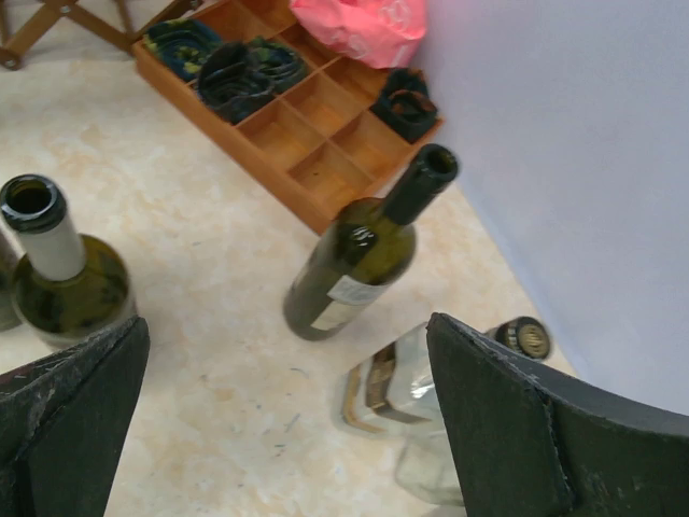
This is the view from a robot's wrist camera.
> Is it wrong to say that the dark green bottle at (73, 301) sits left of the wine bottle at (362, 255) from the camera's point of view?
No.
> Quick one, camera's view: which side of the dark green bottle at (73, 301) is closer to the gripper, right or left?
Right.
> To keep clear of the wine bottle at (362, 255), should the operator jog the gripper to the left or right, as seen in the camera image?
Left.
